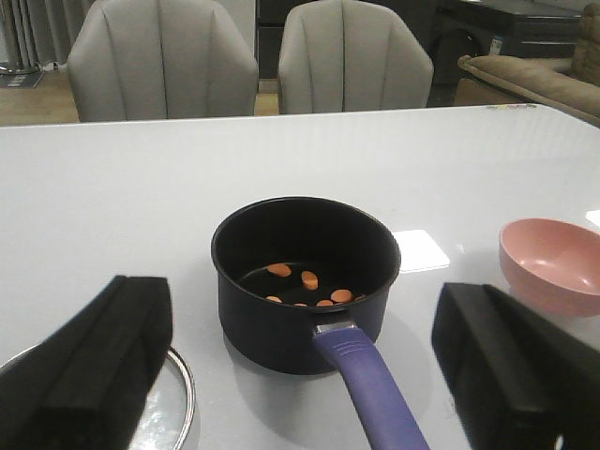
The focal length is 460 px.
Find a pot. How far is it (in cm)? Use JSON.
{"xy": [325, 238], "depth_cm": 49.4}
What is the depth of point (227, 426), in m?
0.35
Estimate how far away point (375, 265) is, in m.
0.45
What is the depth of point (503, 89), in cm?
168.5
